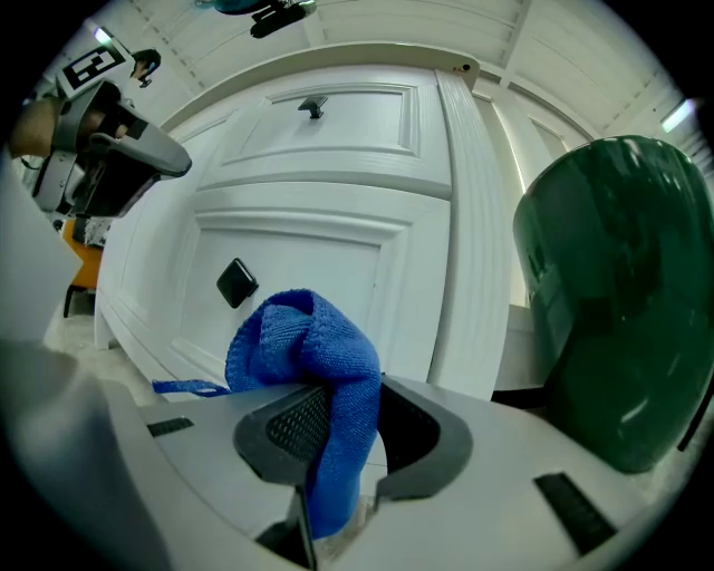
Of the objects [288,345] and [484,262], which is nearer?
[288,345]

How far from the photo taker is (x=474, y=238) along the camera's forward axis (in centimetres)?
11.0

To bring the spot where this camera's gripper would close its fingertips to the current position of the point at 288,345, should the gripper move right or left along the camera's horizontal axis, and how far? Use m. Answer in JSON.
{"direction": "left", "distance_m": 0.028}

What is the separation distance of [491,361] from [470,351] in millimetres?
22

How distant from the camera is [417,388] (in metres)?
0.077

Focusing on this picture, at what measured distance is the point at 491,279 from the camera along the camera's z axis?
106mm

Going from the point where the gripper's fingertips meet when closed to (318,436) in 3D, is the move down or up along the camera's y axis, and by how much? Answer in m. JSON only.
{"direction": "down", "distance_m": 0.030}

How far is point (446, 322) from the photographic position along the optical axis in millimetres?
108

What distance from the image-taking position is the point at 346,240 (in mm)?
122

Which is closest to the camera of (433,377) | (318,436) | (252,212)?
(318,436)

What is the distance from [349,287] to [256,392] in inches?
3.39

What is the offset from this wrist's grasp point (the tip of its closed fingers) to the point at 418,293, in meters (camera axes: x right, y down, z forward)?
(0.049, -0.051, 0.004)

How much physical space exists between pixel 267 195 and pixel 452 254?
0.533 feet

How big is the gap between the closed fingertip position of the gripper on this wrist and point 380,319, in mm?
41

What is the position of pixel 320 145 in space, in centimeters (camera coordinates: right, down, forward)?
(-3.6, -14.6, 13.5)

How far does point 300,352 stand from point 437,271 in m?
0.101

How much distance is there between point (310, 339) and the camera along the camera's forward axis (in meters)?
0.078

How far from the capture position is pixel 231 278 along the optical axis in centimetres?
11.0

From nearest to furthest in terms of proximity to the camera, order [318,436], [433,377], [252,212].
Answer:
1. [318,436]
2. [433,377]
3. [252,212]

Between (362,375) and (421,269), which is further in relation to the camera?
(421,269)

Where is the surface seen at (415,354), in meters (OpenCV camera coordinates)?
(0.040, 0.043, 0.107)

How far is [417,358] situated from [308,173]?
6.93 inches

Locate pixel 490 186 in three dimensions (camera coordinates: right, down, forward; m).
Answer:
(0.120, -0.095, 0.114)

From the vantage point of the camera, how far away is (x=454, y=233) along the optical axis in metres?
0.113

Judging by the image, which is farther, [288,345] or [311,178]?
[311,178]

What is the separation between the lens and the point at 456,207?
0.114m

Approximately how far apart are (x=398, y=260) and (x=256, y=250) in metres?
0.119
